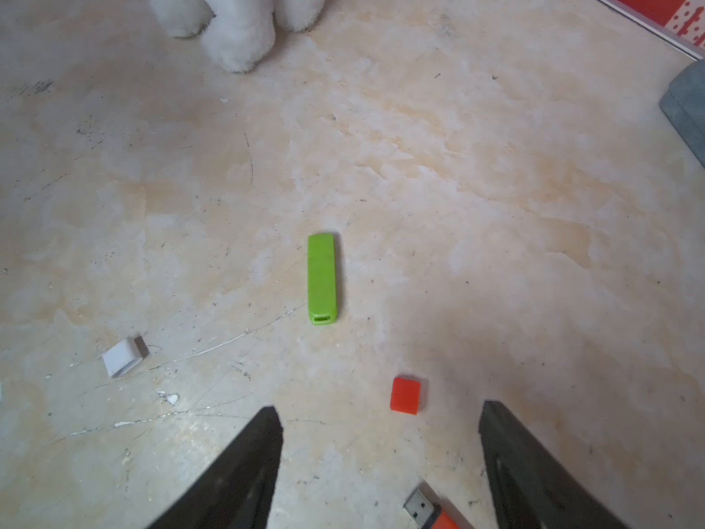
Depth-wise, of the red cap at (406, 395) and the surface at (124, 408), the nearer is the red cap at (406, 395).
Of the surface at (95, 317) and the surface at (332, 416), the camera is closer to the surface at (332, 416).
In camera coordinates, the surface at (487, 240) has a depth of 0.200 metres.
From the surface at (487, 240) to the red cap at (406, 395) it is 0.111 metres.
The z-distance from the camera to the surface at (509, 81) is 0.237 metres.
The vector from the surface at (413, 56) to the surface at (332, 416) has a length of 0.277 metres.
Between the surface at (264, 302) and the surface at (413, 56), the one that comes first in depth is the surface at (264, 302).
